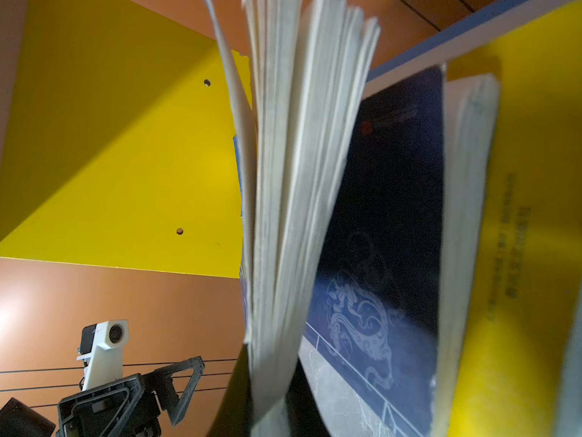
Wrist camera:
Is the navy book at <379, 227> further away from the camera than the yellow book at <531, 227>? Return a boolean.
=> true
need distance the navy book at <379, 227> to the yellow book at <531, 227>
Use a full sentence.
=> The distance separating the navy book at <379, 227> and the yellow book at <531, 227> is roughly 4.4 cm.
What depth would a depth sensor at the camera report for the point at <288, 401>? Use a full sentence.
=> The point at <288, 401> sits 6.7 cm from the camera.
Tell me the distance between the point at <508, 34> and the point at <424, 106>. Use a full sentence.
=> A string stretched from the point at <508, 34> to the point at <424, 106> would measure 3.3 cm.
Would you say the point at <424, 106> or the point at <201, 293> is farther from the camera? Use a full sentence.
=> Of the point at <424, 106> and the point at <201, 293>, the one sitting further away is the point at <201, 293>.
